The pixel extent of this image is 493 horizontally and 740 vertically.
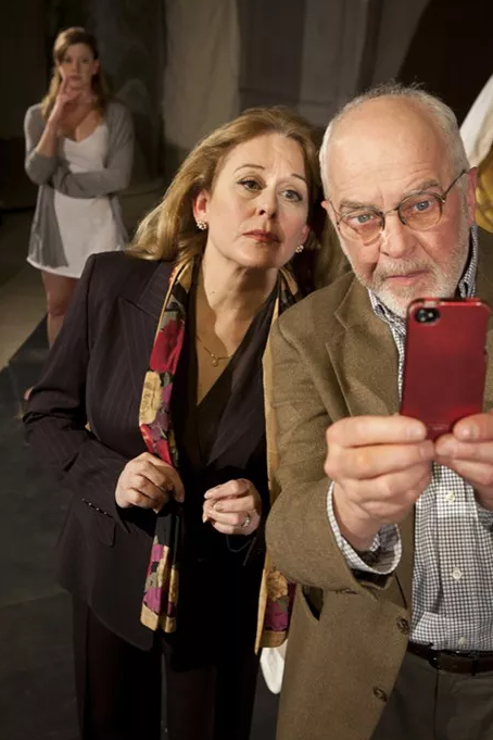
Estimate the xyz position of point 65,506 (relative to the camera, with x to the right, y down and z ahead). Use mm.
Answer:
(-740, 560, 3421)

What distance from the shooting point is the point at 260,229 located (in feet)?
5.16

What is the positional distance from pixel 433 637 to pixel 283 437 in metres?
0.40

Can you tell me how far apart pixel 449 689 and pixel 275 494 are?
0.43 m

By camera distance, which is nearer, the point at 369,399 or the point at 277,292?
the point at 369,399

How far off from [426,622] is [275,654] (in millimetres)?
1123

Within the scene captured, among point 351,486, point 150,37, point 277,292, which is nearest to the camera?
point 351,486

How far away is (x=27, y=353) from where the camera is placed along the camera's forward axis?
16.1ft

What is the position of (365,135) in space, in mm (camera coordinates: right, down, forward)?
(164, -324, 1149)

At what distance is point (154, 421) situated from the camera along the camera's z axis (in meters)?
1.60

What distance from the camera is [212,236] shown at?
1.66 m

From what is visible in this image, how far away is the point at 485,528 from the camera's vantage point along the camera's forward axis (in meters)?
1.19

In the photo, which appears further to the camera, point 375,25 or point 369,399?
point 375,25

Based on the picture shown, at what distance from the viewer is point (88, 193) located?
392 centimetres

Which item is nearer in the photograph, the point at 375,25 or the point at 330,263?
the point at 330,263

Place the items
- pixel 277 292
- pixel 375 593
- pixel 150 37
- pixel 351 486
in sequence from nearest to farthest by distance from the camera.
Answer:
pixel 351 486
pixel 375 593
pixel 277 292
pixel 150 37

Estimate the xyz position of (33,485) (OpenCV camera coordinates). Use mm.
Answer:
(-914, 493, 3583)

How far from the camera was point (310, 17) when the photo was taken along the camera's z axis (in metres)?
5.63

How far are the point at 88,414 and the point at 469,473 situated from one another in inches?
41.0

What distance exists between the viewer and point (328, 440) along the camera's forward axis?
944mm

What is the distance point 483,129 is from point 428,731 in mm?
1741

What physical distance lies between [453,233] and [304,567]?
513 millimetres

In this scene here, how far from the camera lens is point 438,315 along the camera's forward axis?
2.72ft
